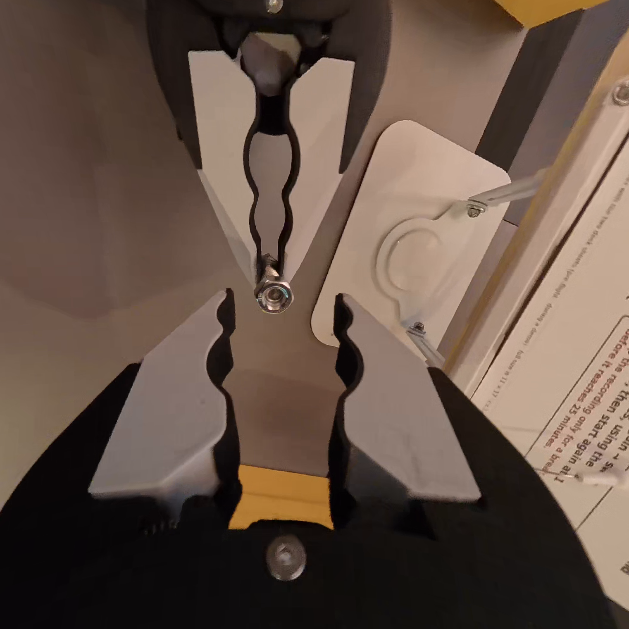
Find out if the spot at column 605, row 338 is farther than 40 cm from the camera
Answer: no
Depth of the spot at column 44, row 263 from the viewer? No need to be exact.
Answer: 26 cm
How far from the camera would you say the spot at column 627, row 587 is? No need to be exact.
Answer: 19 cm
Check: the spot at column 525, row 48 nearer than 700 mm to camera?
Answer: yes
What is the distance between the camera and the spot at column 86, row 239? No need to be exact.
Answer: 27 cm
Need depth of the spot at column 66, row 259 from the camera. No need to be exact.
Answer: 27 cm
